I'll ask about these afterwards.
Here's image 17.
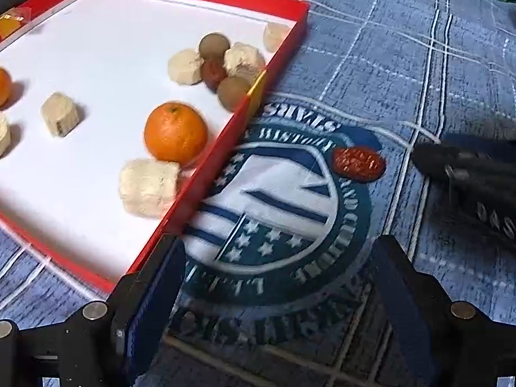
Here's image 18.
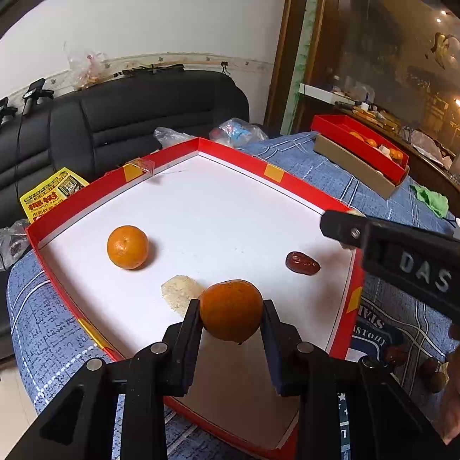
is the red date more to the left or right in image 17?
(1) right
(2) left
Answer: (1) right
